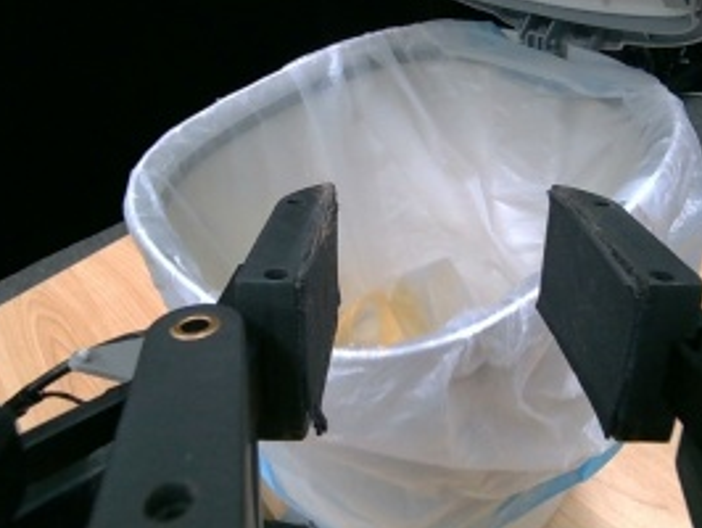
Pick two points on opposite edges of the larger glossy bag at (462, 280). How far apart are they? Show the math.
True size ≈ 24.4 cm
Opposite edges: (344, 44), (566, 488)
Apparent size = √((566 − 344)² + (488 − 44)²) = 496 px
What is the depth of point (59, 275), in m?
0.567
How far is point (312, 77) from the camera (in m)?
0.300
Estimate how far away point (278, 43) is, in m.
1.287
